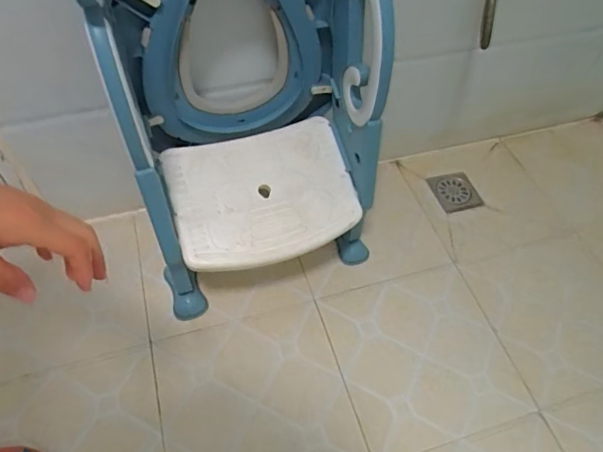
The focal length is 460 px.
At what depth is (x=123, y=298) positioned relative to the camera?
854mm

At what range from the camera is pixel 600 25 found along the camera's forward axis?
0.977 metres

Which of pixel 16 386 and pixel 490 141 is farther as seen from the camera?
pixel 490 141

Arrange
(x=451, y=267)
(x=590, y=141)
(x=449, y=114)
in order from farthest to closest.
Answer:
(x=590, y=141)
(x=449, y=114)
(x=451, y=267)

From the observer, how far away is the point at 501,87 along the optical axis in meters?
1.014

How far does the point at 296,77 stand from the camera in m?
0.755

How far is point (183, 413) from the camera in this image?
2.453 ft

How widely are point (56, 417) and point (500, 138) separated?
3.597 ft

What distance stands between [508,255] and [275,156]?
54.2 cm

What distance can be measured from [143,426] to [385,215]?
586mm

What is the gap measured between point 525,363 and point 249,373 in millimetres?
485

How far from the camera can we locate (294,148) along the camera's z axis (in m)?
0.768

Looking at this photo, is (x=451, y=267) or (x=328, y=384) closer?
(x=328, y=384)

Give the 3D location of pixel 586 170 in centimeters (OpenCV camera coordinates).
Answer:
(68.9, -13.5, 110.4)

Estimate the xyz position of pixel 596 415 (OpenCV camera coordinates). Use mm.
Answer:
(494, 317, 765)

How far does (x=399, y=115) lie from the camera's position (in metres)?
1.016

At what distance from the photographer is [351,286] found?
34.74 inches

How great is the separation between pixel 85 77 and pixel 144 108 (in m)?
0.103

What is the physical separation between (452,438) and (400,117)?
0.649m

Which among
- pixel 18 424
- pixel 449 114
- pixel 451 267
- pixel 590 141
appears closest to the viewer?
pixel 18 424

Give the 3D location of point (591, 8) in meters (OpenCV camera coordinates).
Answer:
(0.598, -0.449, 0.939)

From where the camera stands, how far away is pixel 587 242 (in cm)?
98.0
